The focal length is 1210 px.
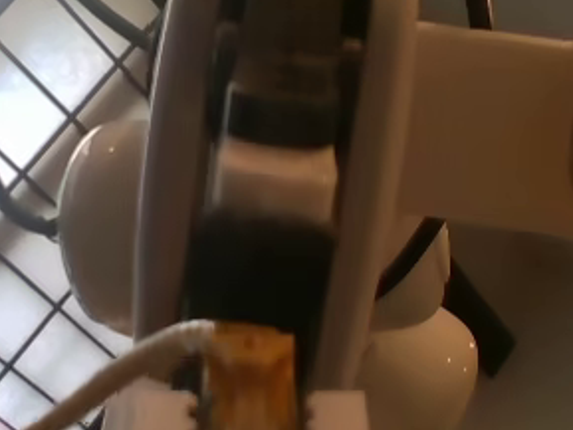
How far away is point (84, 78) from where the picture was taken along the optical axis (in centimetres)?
262.2

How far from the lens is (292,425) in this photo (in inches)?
4.78

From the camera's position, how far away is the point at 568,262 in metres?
3.615

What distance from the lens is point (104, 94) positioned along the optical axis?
267.4 cm

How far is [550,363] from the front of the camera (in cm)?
343.0

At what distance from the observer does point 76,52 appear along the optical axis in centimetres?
260.0

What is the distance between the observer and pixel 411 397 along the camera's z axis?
104.4 centimetres
